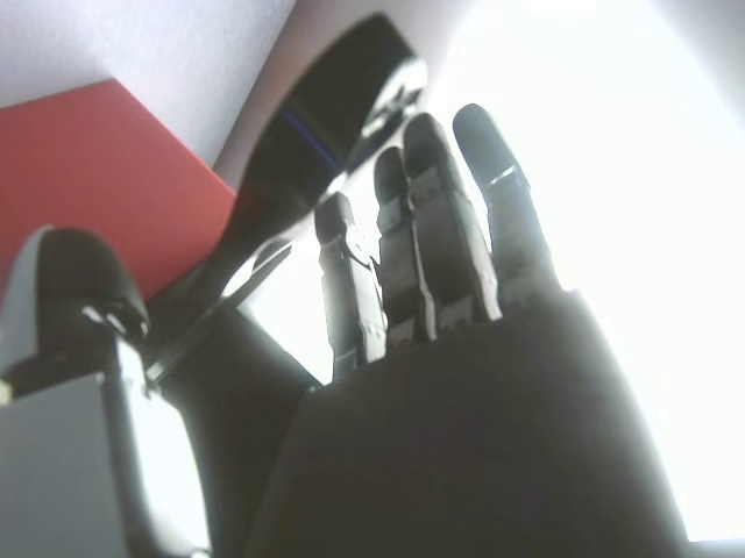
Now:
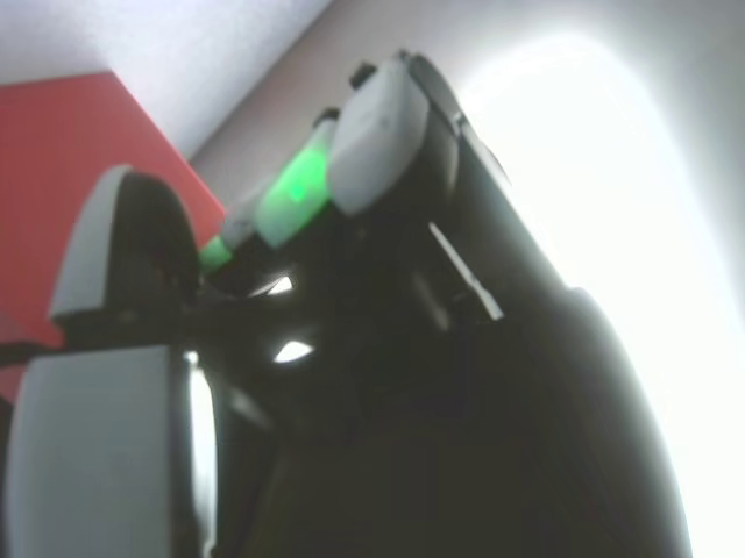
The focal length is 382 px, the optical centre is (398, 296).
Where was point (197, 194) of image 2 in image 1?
[202, 177]
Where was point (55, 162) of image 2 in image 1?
[70, 161]
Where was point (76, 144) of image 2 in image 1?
[87, 145]
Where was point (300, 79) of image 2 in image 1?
[296, 63]
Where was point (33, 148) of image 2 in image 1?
[49, 152]
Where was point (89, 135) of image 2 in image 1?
[97, 136]
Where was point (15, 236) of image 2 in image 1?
[42, 226]
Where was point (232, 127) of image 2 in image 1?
[243, 124]
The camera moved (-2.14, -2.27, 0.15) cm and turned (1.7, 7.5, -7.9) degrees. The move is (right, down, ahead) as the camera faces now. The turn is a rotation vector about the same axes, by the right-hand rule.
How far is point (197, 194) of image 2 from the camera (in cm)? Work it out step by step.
In image 1: (202, 177)
Lens distortion: small
With the camera's turn undone = (202, 177) rotated by (-1.7, -7.5, 7.9) degrees = (156, 150)
Disparity in y = 150 - 194 = -44 px
Pixels from centre = 150 - 296 = -146 px
Depth = (focal length · move down - pixels from centre · move ahead) / disparity = (382 · (-2.27) - (-146) · 0.15) / (-44) = (-867.14 - (-21.9)) / (-44) = -845.24 / (-44) = 19.2 cm
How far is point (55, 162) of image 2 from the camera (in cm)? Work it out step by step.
In image 1: (70, 161)
Lens distortion: small
With the camera's turn undone = (70, 161) rotated by (-1.7, -7.5, 7.9) degrees = (2, 104)
Disparity in y = 104 - 162 = -58 px
Pixels from centre = 104 - 296 = -192 px
Depth = (focal length · move down - pixels from centre · move ahead) / disparity = (382 · (-2.27) - (-192) · 0.15) / (-58) = (-867.14 - (-28.8)) / (-58) = -838.34 / (-58) = 14.5 cm
